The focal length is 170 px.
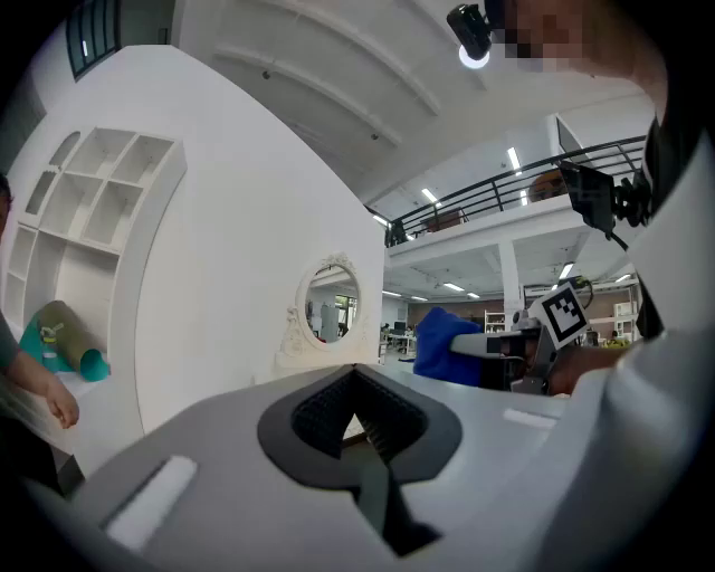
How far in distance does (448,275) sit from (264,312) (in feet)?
16.10

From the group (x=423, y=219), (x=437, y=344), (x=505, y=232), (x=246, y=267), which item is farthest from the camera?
(x=423, y=219)

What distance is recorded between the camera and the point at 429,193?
4292 millimetres

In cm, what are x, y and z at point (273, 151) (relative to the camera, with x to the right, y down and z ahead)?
(-61.6, -102.0, 102.7)

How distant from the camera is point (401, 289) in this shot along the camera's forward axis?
18.032 ft

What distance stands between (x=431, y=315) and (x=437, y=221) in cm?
366.8

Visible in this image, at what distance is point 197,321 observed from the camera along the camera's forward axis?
0.70m

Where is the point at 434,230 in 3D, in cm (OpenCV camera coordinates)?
(172.2, -114.3, 332.6)

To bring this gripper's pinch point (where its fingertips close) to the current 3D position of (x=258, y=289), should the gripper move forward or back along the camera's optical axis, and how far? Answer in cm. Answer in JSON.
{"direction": "forward", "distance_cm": 81.7}

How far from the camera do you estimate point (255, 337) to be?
2.898 ft

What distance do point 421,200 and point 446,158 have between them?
5.660ft

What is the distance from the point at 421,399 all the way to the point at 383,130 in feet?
16.21

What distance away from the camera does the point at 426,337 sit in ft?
0.75

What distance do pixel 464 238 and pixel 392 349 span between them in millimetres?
4814

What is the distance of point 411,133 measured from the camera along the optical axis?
3.23m

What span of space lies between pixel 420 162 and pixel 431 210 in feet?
3.99

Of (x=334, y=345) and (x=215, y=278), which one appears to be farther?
(x=334, y=345)

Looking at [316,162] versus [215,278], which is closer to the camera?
[215,278]

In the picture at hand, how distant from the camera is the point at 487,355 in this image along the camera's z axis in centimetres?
15.7

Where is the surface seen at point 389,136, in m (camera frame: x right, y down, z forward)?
(0.880, -3.620, 3.327)

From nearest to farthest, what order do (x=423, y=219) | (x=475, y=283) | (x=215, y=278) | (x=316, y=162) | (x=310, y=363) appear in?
(x=215, y=278) → (x=310, y=363) → (x=316, y=162) → (x=423, y=219) → (x=475, y=283)

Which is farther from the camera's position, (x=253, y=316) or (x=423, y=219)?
(x=423, y=219)

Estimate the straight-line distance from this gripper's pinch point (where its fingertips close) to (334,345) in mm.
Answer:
1114

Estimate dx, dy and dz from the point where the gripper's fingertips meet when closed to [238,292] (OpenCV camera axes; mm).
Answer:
(-663, -7, 746)

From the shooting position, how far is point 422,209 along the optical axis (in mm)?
3571

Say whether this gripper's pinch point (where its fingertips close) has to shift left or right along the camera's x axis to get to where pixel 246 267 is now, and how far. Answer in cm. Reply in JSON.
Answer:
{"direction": "left", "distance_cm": 63.5}

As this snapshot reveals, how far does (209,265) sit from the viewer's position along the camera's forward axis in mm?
767
